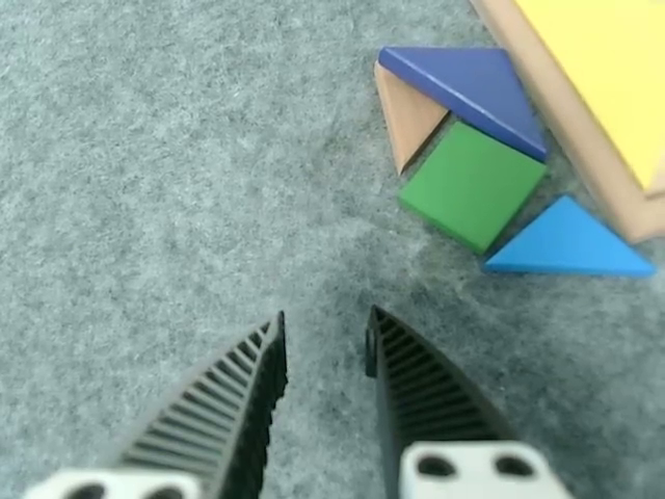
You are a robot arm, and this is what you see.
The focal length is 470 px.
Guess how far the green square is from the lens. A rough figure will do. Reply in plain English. The green square sits 6 inches from the camera.
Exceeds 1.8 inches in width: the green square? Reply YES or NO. NO.
